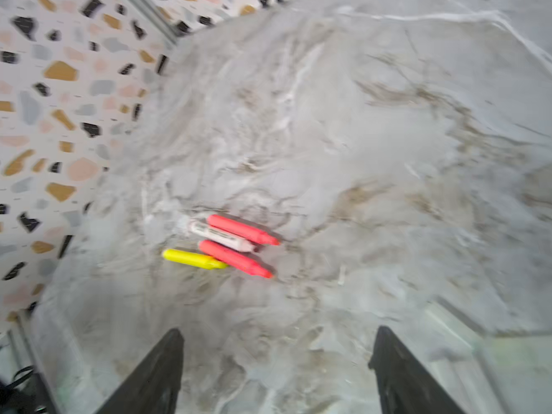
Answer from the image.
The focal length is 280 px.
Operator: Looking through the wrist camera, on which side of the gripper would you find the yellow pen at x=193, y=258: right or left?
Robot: left
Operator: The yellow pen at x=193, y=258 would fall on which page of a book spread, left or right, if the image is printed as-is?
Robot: left
